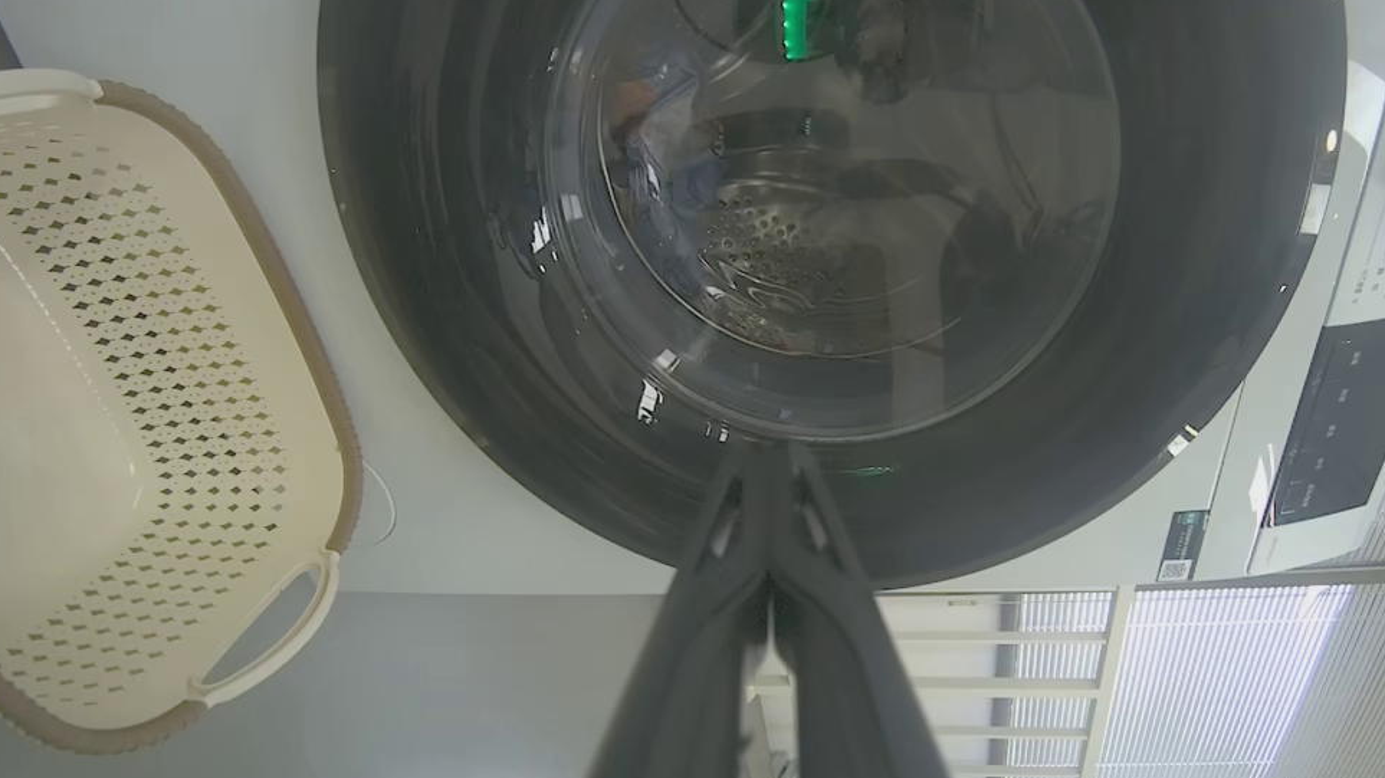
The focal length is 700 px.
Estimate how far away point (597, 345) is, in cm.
40.4
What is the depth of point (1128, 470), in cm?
37.1
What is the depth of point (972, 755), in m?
1.645
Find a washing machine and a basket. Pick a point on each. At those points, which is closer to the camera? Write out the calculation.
Washing machine: pixel (862, 147), depth ≈ 37.3 cm
Basket: pixel (114, 453), depth ≈ 42.6 cm
Comparison: 37.3 < 42.6
Closer to the camera: washing machine
